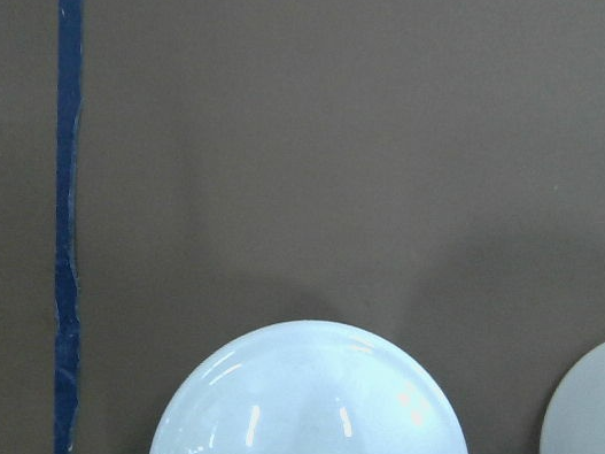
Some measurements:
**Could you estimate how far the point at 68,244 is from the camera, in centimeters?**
Roughly 22.3 cm from the viewpoint.

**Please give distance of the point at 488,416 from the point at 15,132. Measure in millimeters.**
Roughly 218 mm.

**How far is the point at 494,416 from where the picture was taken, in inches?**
It's roughly 8.7 in from the lens.

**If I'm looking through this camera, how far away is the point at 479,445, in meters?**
The camera is 0.222 m from the point at 479,445.

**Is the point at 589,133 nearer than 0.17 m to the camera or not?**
No

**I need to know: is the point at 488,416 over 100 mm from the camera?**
Yes

